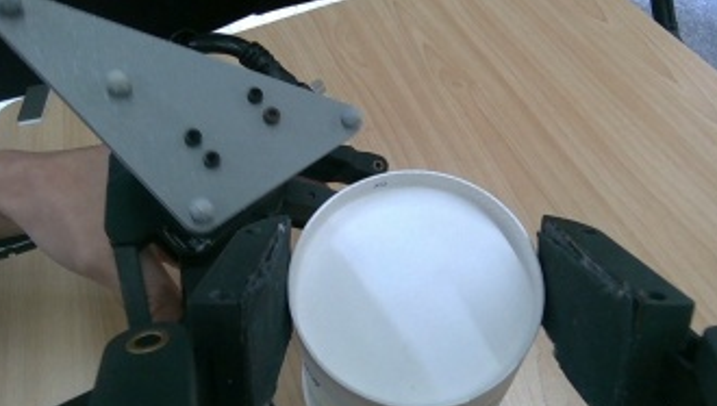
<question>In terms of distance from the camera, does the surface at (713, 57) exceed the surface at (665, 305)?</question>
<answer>yep</answer>
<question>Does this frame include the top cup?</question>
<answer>yep</answer>
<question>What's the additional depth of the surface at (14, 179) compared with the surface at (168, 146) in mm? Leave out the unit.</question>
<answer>91</answer>
